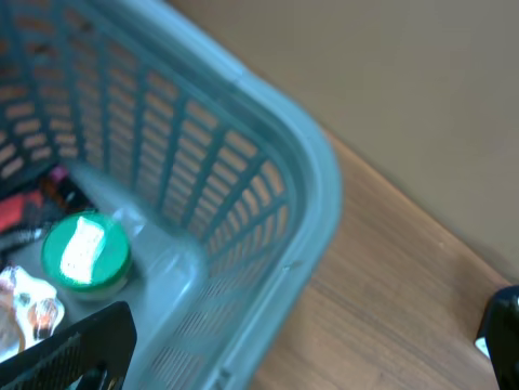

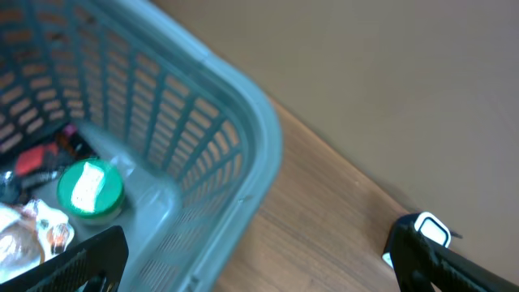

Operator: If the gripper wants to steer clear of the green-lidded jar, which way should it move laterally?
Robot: Right.
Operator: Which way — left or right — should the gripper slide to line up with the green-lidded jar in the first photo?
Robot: Left.
